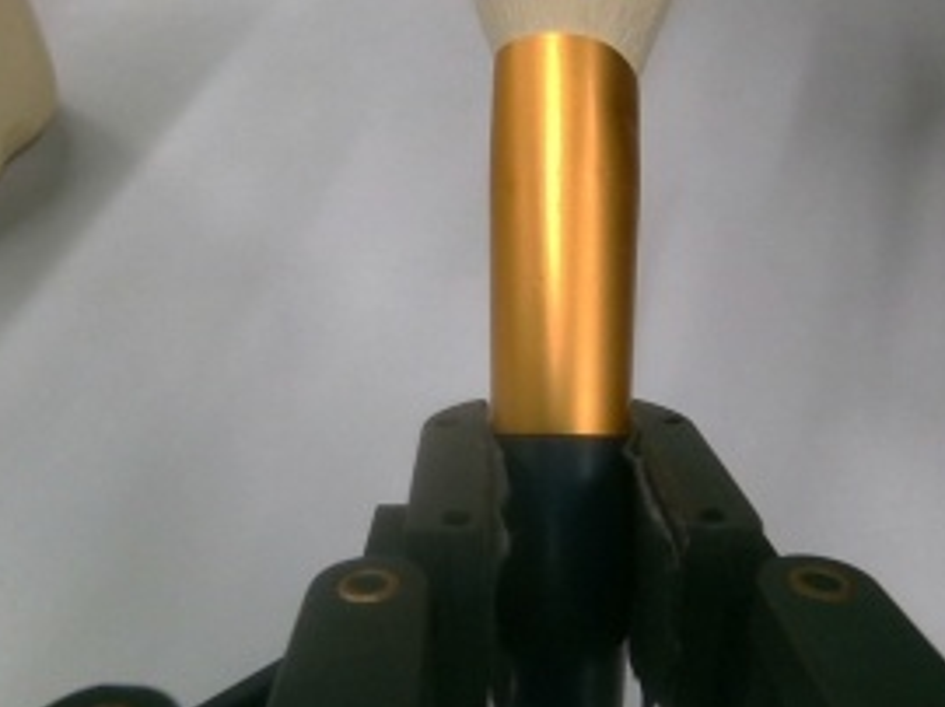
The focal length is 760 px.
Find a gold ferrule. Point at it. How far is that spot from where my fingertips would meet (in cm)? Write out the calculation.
Where the fingertips would meet: pixel (545, 467), depth ~ 11.4 cm
Gold ferrule: pixel (565, 141), depth ~ 7.4 cm
Forward = object depth - fingertip depth = 7.4 - 11.4 = -4.0 cm
Right of the fingertips ~ -0.1 cm
Down from the fingertips ~ -3.4 cm
Distance = sqrt(forward**2 + right**2 + down**2) = sqrt((-4.0)**2 + (-0.1)**2 + (-3.4)**2) = 5.3 cm
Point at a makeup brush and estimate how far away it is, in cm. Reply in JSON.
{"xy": [568, 40], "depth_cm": 7.3}
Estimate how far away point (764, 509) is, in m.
0.19
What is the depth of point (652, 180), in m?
0.23
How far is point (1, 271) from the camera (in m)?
0.18
